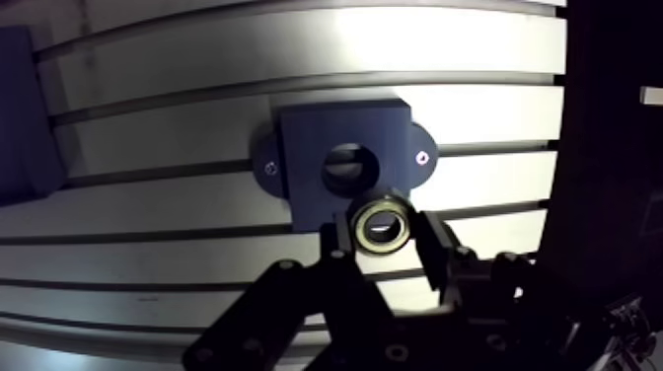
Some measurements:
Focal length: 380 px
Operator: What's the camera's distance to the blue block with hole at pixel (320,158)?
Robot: 21.7cm
